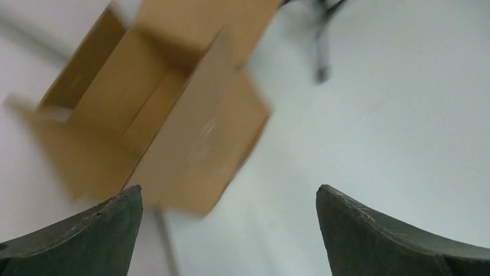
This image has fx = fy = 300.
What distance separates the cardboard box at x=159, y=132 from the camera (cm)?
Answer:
26.0 cm
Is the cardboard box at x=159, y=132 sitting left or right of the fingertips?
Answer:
left
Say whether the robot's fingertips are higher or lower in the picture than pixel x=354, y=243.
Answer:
higher
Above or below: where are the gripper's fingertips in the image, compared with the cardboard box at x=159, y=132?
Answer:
below
